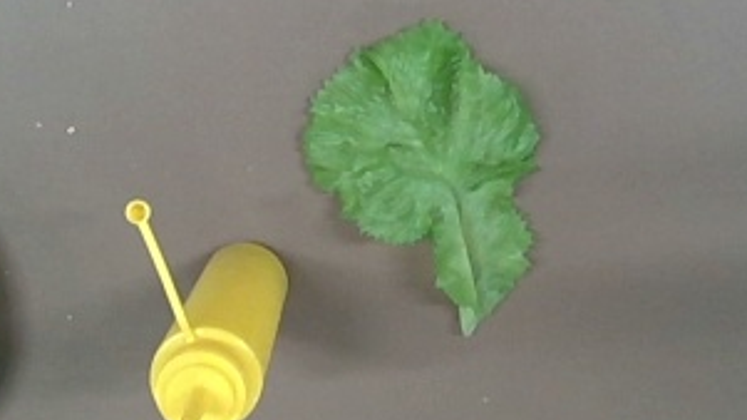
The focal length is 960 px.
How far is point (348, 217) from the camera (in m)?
0.54
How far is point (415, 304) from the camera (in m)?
0.55
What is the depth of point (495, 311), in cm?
54.6
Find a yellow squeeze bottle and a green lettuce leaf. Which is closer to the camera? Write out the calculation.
Yellow squeeze bottle: pixel (209, 366), depth ≈ 39.4 cm
Green lettuce leaf: pixel (420, 137), depth ≈ 52.2 cm
Depths: 39.4 < 52.2
Closer to the camera: yellow squeeze bottle
